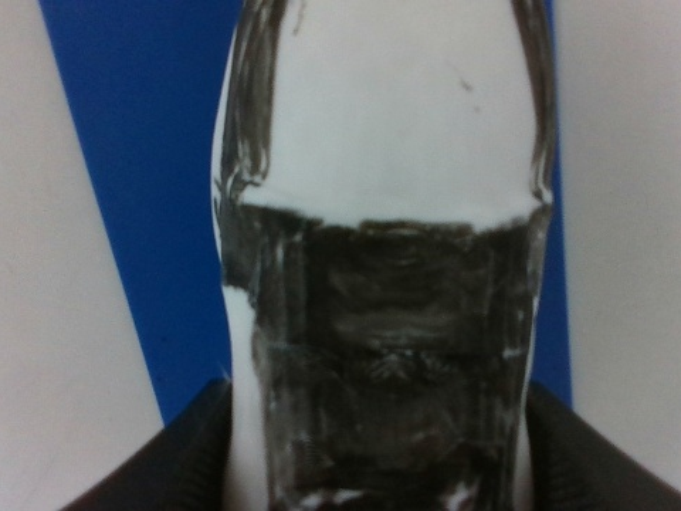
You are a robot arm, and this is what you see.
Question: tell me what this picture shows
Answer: a close-up of a white object with dark, streaky patches on it, with dark gripper fingers on either side and a blue band on a pale surface behind it.

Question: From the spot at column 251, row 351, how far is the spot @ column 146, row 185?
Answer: 0.062m.

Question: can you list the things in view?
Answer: a white and black object, two dark gripper fingers, a blue band and a pale surface.

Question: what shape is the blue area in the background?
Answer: a long straight-edged band

